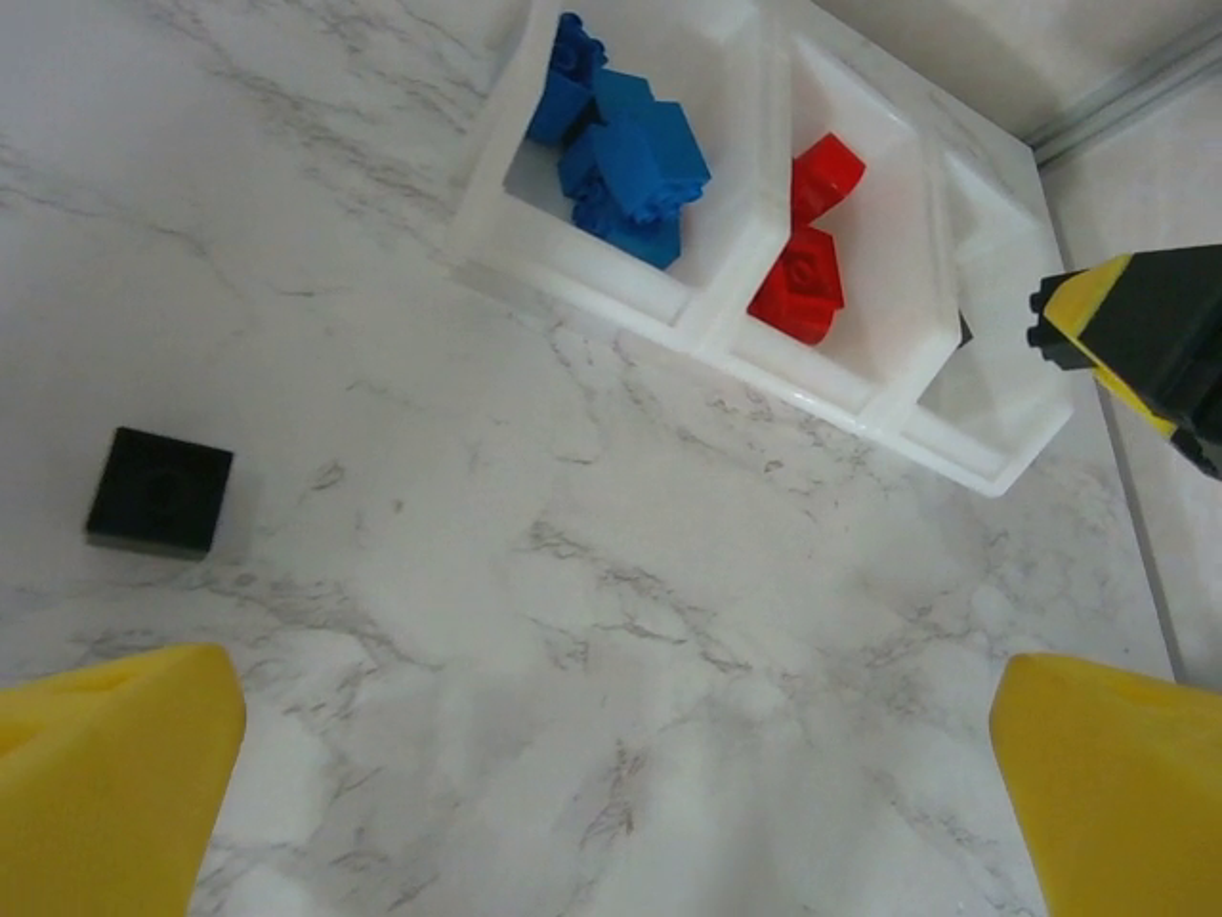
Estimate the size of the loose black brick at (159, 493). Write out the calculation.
Real size ≈ 3.3 cm
Endpoints: (145, 550), (173, 439)
Apparent size = √((173 − 145)² + (550 − 439)²) = 114 px
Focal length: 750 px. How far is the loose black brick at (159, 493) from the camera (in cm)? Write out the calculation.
Distance = focal length × real size / apparent size = 750 × 3.3 / 114 = 21.7 cm
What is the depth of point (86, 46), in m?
0.262
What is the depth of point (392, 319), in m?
0.296
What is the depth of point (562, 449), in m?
0.323
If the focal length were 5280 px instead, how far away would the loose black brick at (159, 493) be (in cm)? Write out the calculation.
Distance = focal length × real size / apparent size = 5280 × 3.3 / 114 = 152.8 cm
